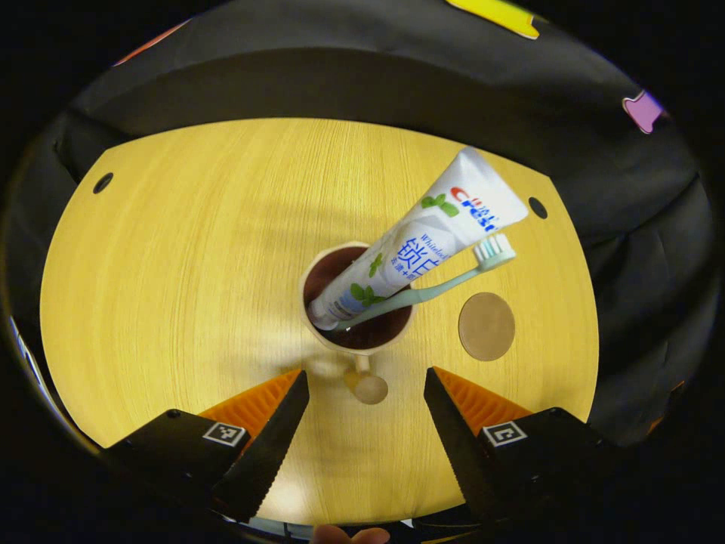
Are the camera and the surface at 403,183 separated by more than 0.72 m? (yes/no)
no
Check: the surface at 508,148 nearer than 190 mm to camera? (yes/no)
no
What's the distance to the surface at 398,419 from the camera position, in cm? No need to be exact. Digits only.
22
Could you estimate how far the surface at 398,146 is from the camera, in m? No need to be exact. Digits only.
0.34
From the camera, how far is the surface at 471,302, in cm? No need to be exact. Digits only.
27
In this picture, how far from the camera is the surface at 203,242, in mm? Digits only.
235
